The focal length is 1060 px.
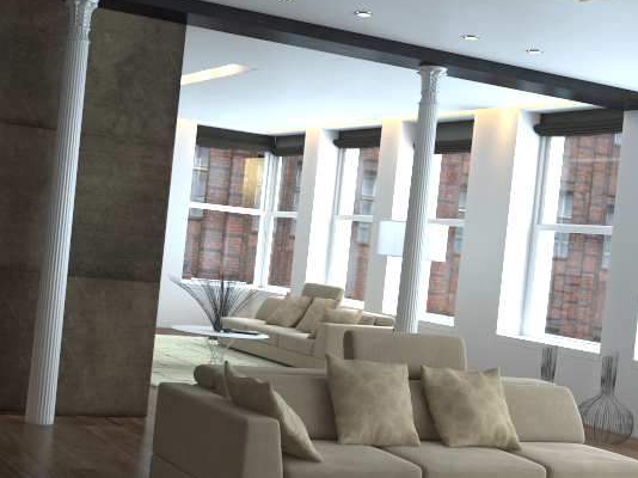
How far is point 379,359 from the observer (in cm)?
586

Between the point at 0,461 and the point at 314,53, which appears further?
the point at 314,53

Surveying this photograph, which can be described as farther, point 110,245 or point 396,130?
point 396,130

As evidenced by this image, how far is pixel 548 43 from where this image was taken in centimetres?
782

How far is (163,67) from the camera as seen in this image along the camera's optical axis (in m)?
7.64

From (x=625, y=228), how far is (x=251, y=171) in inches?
289

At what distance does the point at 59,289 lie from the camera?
6.99m

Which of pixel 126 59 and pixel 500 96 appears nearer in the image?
pixel 126 59

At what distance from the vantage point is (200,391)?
17.4 feet

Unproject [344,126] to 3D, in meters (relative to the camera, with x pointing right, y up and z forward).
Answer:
(0.33, 1.48, 14.00)

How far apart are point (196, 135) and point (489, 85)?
649cm

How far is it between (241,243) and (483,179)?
17.6ft

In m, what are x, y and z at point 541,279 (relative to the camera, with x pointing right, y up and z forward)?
(2.27, -0.41, 11.16)

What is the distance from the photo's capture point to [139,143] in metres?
7.57

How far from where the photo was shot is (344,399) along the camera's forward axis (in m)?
5.48

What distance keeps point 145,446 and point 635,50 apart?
14.5 feet

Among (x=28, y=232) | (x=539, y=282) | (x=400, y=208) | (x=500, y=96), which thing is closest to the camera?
(x=28, y=232)

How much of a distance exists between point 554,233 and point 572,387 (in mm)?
1684

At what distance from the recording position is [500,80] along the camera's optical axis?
8.93 m

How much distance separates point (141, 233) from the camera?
761 cm

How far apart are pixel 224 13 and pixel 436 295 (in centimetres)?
599

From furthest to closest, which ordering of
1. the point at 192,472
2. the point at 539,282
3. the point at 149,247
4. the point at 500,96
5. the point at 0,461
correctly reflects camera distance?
the point at 539,282
the point at 500,96
the point at 149,247
the point at 0,461
the point at 192,472

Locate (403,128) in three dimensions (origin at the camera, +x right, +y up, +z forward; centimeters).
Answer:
(100, 133, 1294)
